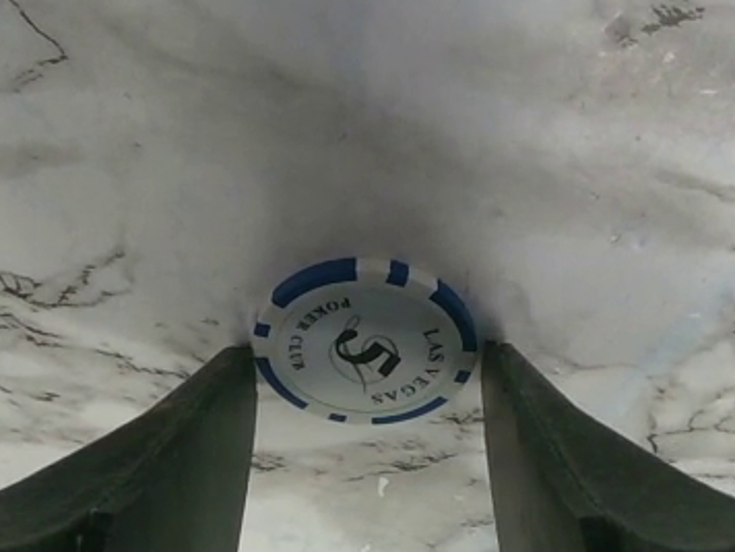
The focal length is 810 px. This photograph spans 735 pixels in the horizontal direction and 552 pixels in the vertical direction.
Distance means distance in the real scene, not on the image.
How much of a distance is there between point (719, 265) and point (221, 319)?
86mm

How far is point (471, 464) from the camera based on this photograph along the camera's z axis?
6.73 inches

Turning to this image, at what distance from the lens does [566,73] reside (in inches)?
4.40

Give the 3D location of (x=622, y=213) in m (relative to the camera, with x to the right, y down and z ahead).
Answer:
(0.041, -0.010, 0.127)

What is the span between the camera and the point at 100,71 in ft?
0.377

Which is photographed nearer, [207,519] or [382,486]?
[207,519]

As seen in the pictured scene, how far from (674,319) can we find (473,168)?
0.160 feet

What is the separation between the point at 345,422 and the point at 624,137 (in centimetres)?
7.6

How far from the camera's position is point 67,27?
11.1 centimetres

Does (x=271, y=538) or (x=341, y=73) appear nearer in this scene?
(x=341, y=73)

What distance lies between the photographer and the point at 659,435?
0.163 meters

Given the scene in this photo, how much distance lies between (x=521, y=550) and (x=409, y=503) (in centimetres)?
9.1

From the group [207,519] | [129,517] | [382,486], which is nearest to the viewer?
[129,517]

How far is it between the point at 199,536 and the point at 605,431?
5.2 centimetres

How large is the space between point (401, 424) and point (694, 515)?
9.6cm

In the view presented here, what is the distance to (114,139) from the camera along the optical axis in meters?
0.122

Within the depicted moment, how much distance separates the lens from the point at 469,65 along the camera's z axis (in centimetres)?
11.2

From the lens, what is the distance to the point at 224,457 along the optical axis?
113 millimetres

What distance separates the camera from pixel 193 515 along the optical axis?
9.9 centimetres

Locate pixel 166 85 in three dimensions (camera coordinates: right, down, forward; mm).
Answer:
(-29, -27, 116)

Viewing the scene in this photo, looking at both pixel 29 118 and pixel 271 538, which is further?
pixel 271 538

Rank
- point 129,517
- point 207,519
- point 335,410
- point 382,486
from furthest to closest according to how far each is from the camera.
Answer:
point 382,486, point 335,410, point 207,519, point 129,517

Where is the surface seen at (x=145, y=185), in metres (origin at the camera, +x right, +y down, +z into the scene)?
(-0.035, -0.014, 0.128)
